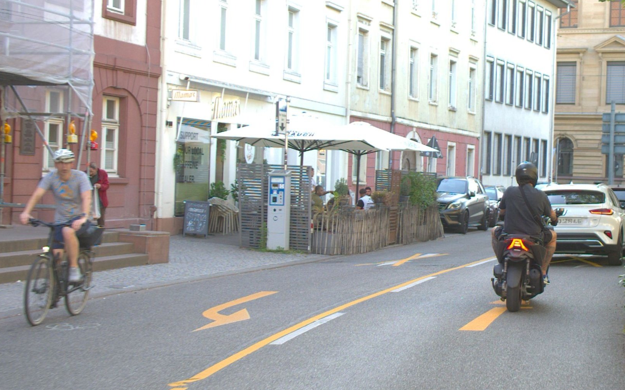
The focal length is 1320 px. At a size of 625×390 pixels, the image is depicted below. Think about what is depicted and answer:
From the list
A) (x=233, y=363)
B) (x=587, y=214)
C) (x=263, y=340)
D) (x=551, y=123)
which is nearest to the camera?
(x=233, y=363)

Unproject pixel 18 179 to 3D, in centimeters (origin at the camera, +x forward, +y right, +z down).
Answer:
(2275, -504, -26)

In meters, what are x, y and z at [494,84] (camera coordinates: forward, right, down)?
(60.08, 8.27, -5.00)

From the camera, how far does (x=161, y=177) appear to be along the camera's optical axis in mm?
28863

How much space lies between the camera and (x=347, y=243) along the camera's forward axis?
2765 cm

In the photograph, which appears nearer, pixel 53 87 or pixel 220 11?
pixel 53 87

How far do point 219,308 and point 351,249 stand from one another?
12301mm

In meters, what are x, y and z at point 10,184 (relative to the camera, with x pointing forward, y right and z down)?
(22.45, -5.11, -0.17)

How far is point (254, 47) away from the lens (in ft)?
112

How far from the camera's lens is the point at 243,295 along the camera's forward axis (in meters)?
17.4

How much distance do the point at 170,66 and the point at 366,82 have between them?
16115 mm

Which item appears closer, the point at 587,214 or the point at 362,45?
the point at 587,214

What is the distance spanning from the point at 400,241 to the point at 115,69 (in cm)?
864

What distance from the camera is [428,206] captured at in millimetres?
33949

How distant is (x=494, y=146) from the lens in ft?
198

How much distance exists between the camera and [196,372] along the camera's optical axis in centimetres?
1052

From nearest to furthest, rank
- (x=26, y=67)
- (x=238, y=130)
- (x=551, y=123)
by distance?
(x=26, y=67) → (x=238, y=130) → (x=551, y=123)

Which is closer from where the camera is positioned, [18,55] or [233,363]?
[233,363]

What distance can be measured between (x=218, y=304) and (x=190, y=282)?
144 inches

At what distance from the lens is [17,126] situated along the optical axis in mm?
22069

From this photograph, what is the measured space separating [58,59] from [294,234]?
336 inches

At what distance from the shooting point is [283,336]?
13.0 metres

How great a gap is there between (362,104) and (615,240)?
2163 centimetres
